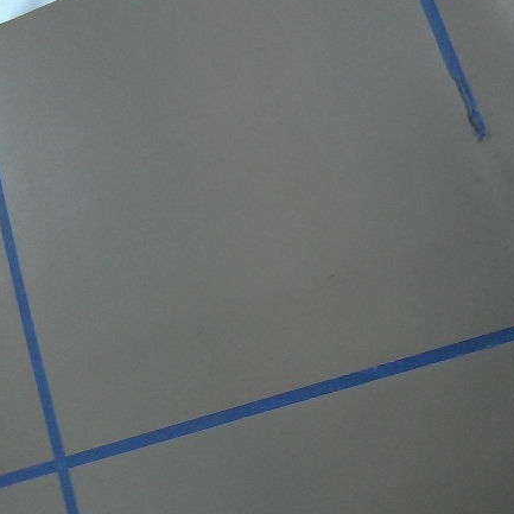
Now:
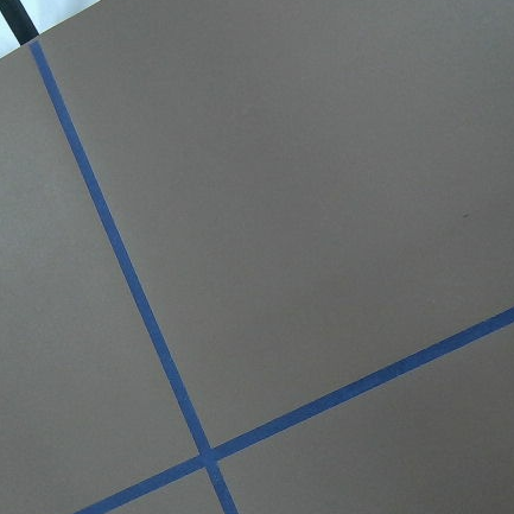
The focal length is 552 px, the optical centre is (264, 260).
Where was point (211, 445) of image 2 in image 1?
[66, 453]
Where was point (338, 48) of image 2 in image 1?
[245, 94]
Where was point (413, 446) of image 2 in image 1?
[245, 486]
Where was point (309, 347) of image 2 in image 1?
[168, 377]
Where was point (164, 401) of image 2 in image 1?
[30, 406]
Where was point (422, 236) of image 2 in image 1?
[288, 290]
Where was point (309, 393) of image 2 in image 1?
[160, 420]
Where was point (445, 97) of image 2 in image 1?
[334, 160]
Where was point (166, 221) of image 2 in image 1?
[59, 235]
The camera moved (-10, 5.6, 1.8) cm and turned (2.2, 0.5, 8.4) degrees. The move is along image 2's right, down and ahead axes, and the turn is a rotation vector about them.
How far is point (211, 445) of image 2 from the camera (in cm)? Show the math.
In image 1: (66, 453)
Lens distortion: small
Without the rotation = (66, 453) rotated by (-2.2, -0.5, -8.4) degrees = (90, 506)
Disparity in x = 90 - 211 = -121 px
Pixels from centre = 90 - 264 = -174 px
Depth = (focal length * move right - pixels from centre * move ahead) / disparity = (552 * (-10) - (-174) * 1.8) / (-121) = (-5520 - (-313.2)) / (-121) = -5206.8 / (-121) = 43.0 cm
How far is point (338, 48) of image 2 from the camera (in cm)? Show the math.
In image 1: (245, 94)
Lens distortion: small
Without the rotation = (245, 94) rotated by (-2.2, -0.5, -8.4) degrees = (218, 122)
Disparity in x = 218 - 338 = -120 px
Pixels from centre = 218 - 264 = -46 px
Depth = (focal length * move right - pixels from centre * move ahead) / disparity = (552 * (-10) - (-46) * 1.8) / (-120) = (-5520 - (-82.8)) / (-120) = -5437.2 / (-120) = 45.3 cm
